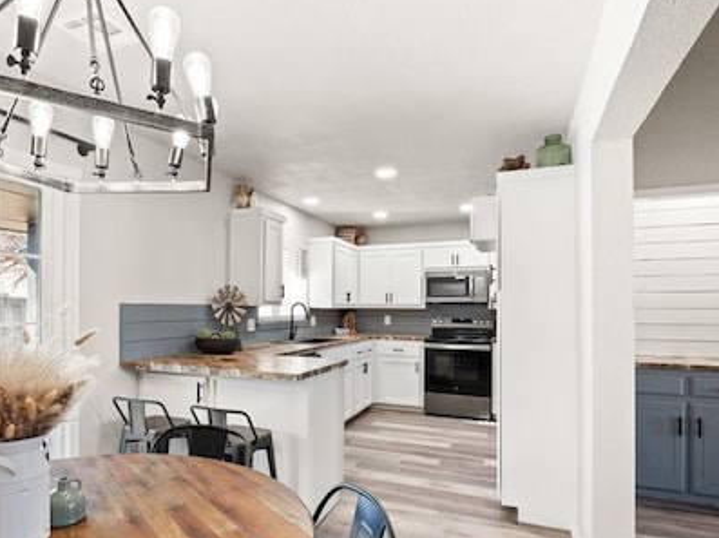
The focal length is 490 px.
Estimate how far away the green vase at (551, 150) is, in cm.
281.8
